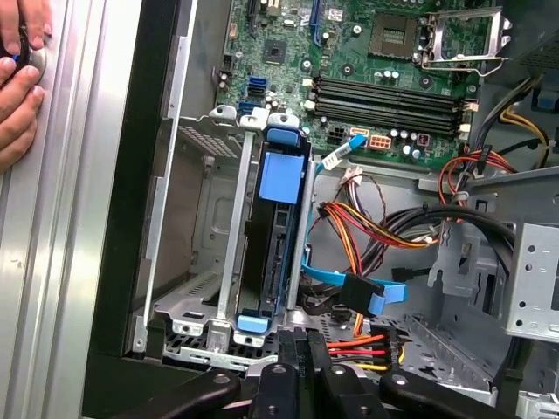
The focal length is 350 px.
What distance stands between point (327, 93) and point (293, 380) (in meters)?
0.28

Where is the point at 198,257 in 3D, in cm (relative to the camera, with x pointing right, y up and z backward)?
(-8.2, -4.4, -34.9)

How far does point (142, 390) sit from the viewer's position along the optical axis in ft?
0.59

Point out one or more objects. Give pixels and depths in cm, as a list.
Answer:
- metal drive cage (196, 262): 34.9 cm
- disk (272, 253): 19.7 cm

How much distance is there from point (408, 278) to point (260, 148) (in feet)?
0.73

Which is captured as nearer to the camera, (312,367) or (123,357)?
(312,367)

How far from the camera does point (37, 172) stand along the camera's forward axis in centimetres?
36.1

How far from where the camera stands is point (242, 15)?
33.4cm

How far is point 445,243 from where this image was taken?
0.938ft

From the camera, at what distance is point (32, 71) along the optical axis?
1.114 feet

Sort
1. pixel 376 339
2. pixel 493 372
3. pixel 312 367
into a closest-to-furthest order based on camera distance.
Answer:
pixel 312 367 → pixel 376 339 → pixel 493 372

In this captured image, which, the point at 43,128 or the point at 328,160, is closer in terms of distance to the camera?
the point at 328,160

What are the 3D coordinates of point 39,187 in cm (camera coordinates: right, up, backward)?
(-25.4, 2.8, -36.1)

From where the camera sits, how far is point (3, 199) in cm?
36.3

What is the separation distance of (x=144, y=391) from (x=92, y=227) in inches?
9.19

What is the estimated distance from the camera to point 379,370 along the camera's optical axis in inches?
6.70

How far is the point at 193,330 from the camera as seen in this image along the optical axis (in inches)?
7.62

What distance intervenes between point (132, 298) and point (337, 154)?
18.5 centimetres
